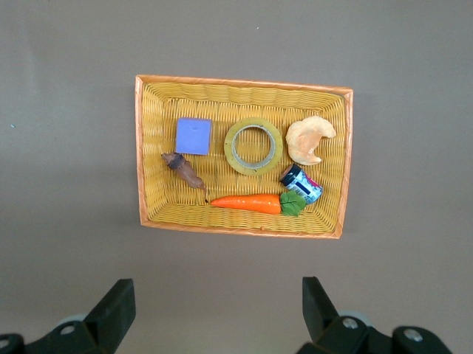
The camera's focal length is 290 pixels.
Of the tape and the basket at [171, 206], the more compact one in real life is the tape.
Taking the basket at [171, 206] as reference, the tape appears on the right side in the photo.
